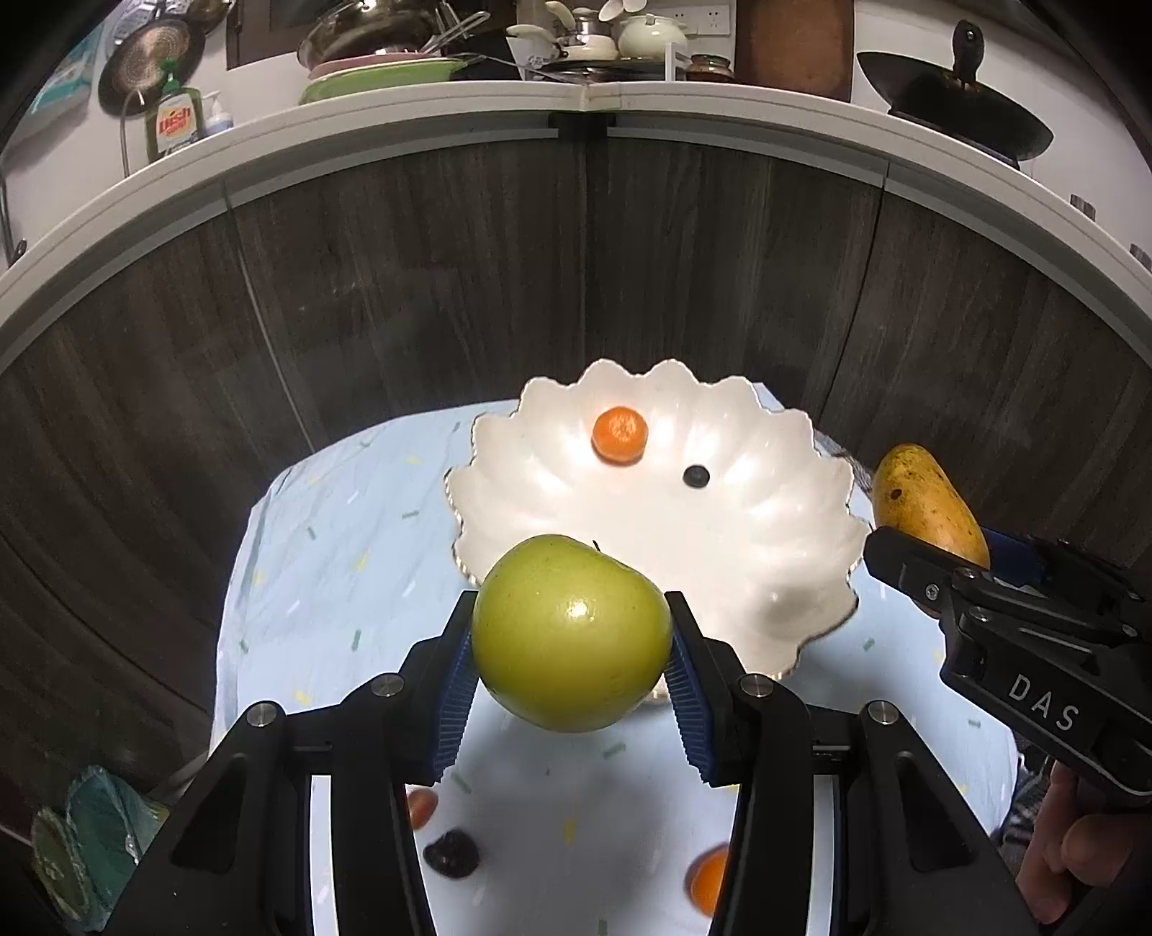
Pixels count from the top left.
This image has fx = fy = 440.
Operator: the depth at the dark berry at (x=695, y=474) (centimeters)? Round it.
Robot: 35 cm
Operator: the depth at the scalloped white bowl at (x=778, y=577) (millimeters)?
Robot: 287 mm
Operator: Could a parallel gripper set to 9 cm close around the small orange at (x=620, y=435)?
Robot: yep
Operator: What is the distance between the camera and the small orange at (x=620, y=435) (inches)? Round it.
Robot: 14 in
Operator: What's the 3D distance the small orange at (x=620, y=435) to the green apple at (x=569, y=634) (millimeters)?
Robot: 285 mm
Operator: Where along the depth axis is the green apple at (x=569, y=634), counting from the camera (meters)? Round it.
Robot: 0.08 m
